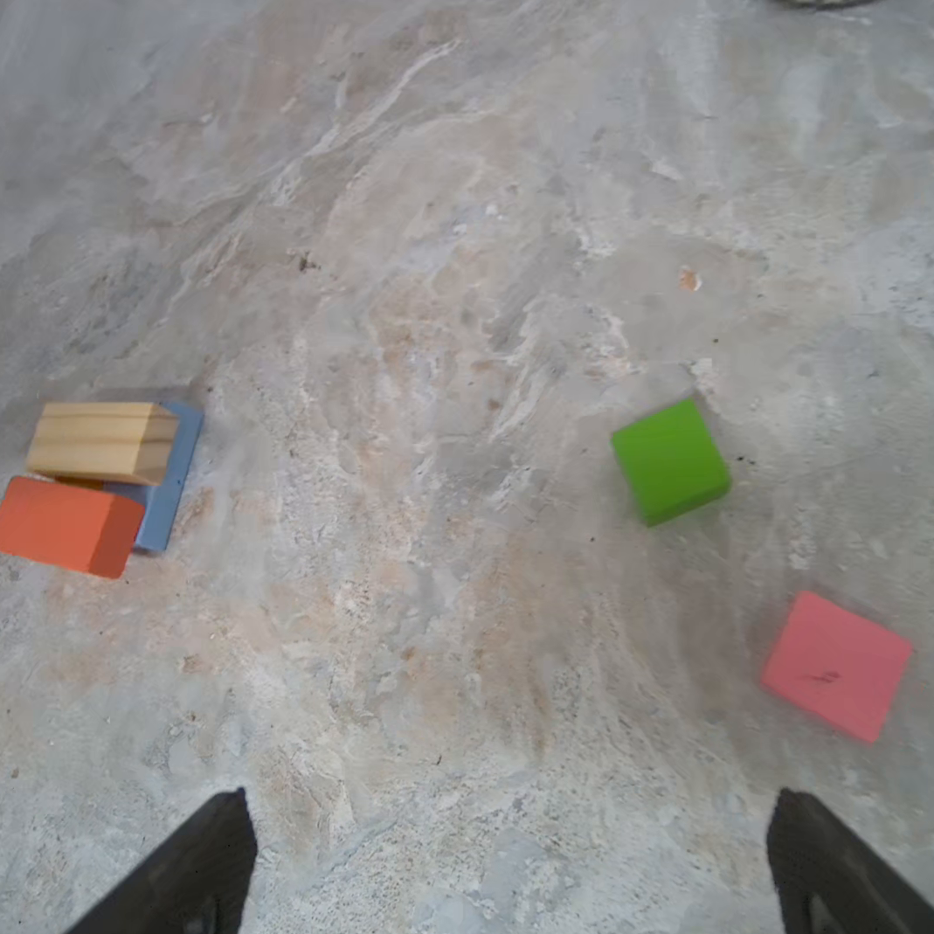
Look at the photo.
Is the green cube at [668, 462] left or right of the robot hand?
right
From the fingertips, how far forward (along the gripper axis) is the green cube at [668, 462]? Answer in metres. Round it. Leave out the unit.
0.12
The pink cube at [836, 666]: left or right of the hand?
right
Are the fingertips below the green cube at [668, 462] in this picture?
yes
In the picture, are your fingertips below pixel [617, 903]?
no
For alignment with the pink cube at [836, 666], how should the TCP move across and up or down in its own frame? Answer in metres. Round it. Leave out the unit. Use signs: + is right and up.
[0.10, -0.03]
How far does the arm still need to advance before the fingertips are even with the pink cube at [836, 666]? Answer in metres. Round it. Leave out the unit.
0.07
